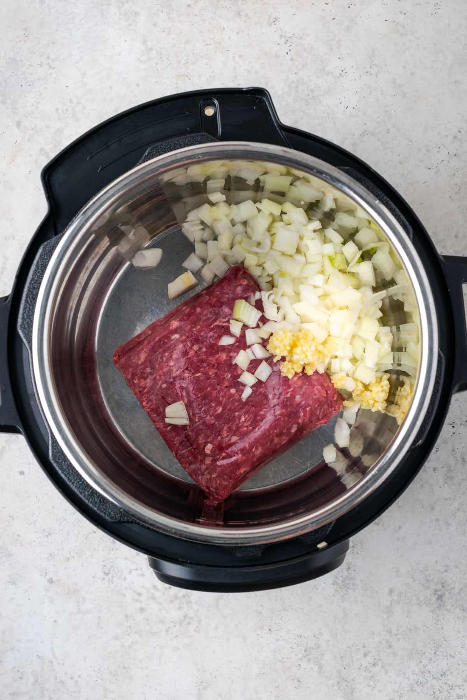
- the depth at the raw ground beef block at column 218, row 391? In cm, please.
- 49.0 centimeters
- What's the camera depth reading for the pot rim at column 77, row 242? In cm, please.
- 44.9 centimeters
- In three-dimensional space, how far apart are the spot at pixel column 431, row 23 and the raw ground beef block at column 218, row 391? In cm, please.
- 29.6 centimeters
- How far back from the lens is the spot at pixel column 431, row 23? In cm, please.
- 55.8 centimeters
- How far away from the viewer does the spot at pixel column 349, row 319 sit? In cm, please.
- 49.2 centimeters
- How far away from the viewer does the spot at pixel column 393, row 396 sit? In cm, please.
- 49.3 centimeters
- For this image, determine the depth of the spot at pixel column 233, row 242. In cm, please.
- 51.3 centimeters
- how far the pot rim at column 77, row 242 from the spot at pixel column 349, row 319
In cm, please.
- 16.7 centimeters
